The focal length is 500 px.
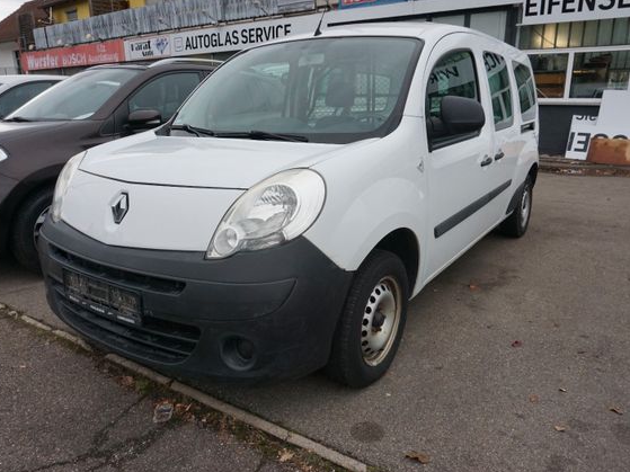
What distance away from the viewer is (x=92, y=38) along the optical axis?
65.1 ft

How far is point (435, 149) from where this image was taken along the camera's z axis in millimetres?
2835

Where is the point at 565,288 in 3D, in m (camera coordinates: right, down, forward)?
(1.96, 0.41, 3.88)

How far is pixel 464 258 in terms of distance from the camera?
15.0 feet

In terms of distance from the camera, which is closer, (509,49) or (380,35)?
(380,35)

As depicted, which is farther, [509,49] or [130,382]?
[509,49]

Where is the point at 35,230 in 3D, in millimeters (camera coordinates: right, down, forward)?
(-2163, -43, 3931)

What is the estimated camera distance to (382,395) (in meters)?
2.53

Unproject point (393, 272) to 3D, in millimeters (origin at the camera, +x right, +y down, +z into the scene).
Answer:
(399, 182, 2523)

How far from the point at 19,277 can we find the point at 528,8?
9.85 metres

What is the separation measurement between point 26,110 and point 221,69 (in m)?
2.33

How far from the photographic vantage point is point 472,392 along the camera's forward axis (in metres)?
2.55

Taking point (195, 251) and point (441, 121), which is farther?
point (441, 121)

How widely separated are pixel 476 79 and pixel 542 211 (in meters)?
3.44

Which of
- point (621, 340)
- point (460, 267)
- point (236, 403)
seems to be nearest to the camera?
point (236, 403)

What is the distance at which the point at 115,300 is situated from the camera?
219cm

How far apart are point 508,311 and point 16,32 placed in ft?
131

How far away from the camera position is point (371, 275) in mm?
2315

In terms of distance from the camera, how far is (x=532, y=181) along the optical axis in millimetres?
5247

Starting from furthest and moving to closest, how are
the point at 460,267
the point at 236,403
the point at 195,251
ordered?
the point at 460,267
the point at 236,403
the point at 195,251

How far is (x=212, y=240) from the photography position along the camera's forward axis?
6.56 ft

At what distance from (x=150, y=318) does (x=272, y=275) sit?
1.94ft

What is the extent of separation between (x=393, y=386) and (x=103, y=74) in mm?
4171
